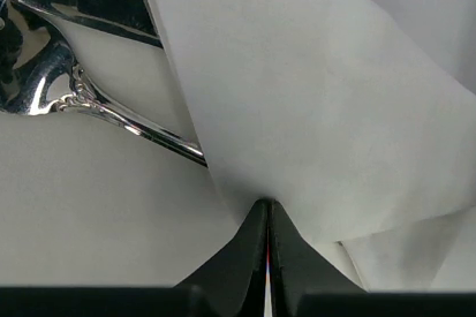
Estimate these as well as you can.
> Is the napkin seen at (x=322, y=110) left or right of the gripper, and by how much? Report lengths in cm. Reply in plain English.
Roughly 2 cm right.
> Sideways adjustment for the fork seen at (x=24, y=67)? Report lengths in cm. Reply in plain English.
Roughly 6 cm left for the fork seen at (x=24, y=67).
